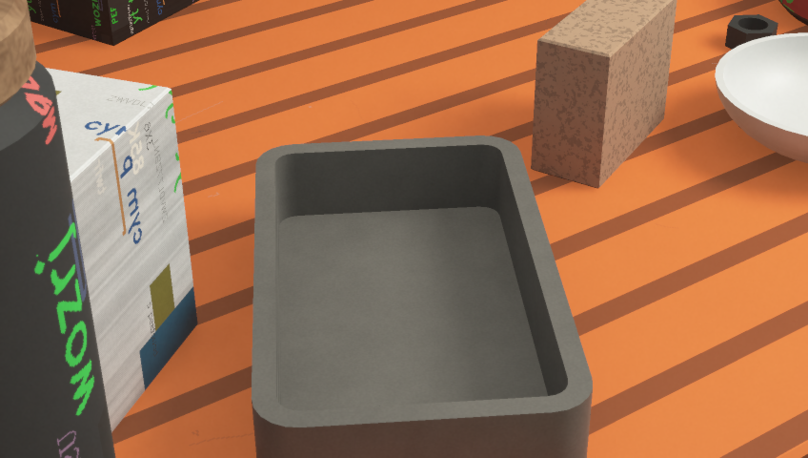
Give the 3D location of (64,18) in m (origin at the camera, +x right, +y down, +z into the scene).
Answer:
(-0.151, -0.094, 0.600)

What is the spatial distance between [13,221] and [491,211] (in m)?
0.241

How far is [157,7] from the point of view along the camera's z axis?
0.608 m

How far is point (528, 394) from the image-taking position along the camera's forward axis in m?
0.386

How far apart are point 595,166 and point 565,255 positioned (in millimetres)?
46

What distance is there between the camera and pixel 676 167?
0.499 metres

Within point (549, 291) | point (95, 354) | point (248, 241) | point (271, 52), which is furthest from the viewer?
point (271, 52)

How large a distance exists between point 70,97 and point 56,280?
4.46 inches

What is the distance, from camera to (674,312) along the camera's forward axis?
0.423m

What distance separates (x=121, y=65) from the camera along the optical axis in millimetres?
575

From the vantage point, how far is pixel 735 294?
43.1 cm

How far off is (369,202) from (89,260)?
5.47 inches

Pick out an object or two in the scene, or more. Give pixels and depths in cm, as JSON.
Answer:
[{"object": "box", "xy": [600, 87], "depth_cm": 46.5}]

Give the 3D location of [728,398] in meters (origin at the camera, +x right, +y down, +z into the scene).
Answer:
(0.094, 0.049, 0.388)

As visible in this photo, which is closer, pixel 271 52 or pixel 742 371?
pixel 742 371

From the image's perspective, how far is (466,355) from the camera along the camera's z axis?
15.79 inches

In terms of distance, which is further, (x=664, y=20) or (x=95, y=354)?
(x=664, y=20)

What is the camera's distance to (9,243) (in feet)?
0.828
